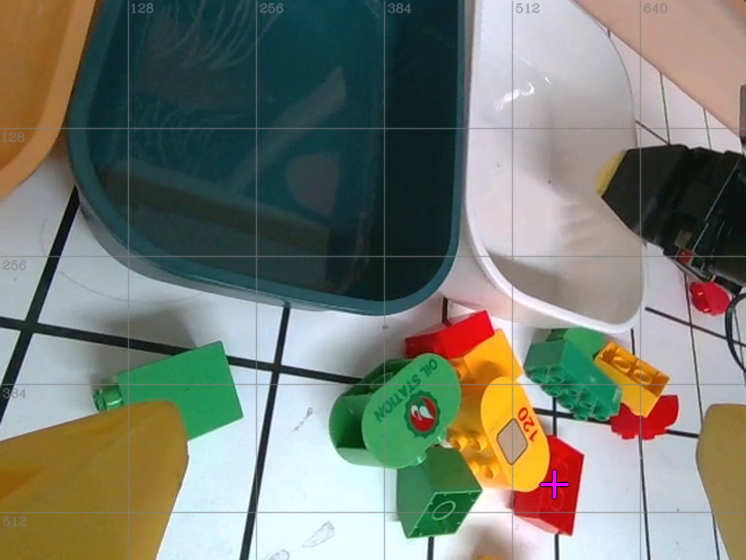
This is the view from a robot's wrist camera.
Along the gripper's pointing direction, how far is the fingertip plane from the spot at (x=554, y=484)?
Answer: 0.153 m.
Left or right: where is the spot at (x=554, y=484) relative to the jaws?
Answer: Right.
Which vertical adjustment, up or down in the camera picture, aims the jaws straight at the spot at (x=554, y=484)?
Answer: Down.
